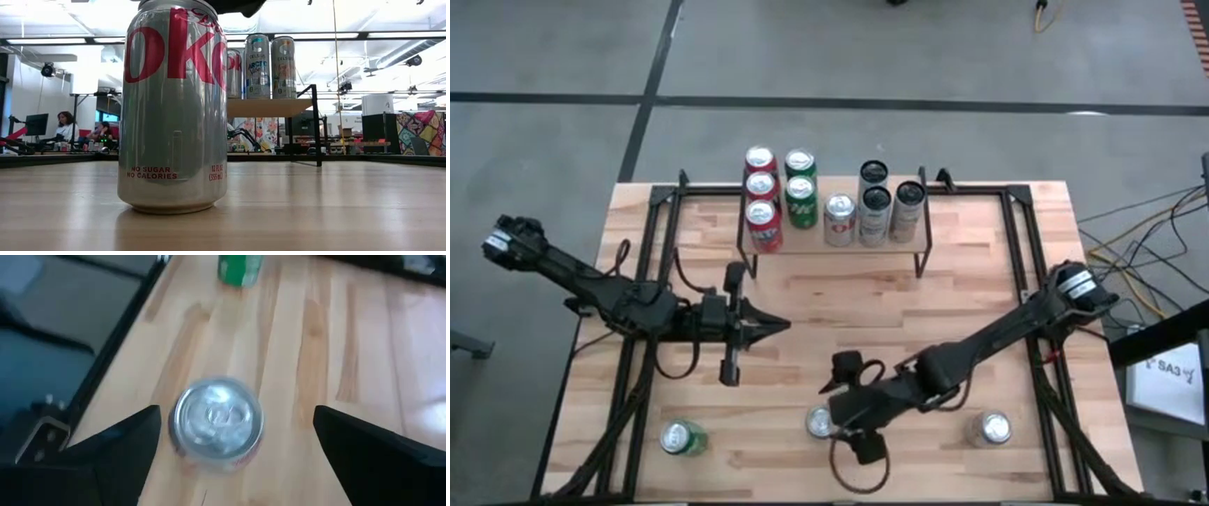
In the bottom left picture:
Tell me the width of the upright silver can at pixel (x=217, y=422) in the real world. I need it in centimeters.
A gripper closing on the upright silver can at pixel (x=217, y=422) needs an opening of about 5.7 cm.

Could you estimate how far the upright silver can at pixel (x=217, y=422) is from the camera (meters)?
The range from the camera to the upright silver can at pixel (x=217, y=422) is 0.138 m.

